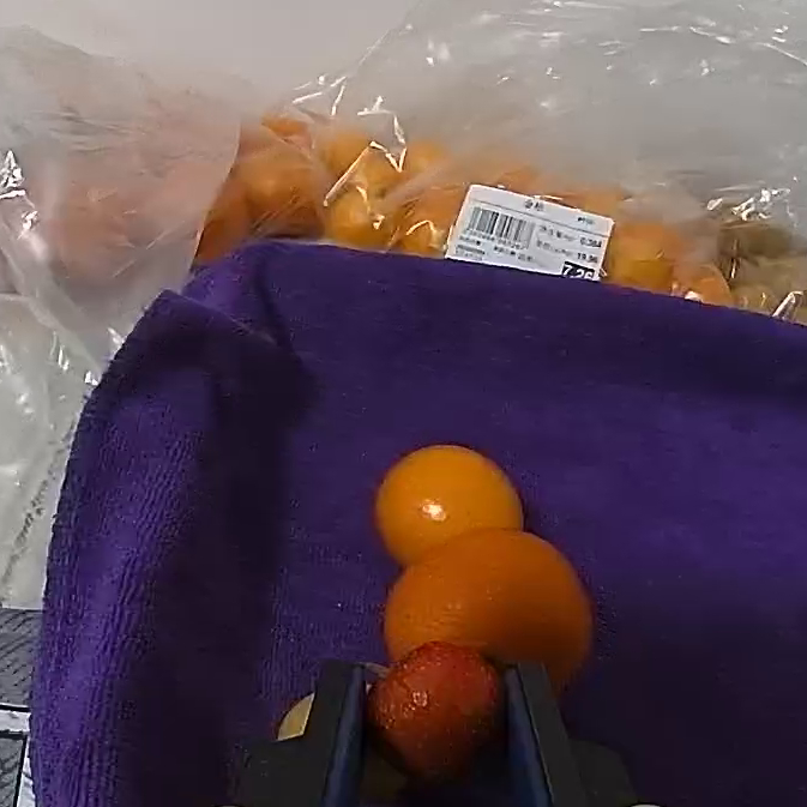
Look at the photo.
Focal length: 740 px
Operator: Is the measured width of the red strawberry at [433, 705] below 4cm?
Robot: yes
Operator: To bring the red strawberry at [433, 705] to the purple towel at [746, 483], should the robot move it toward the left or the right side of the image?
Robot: right
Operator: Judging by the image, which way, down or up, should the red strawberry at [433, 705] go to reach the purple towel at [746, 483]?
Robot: up
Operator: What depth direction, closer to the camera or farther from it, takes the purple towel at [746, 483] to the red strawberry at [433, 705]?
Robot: closer
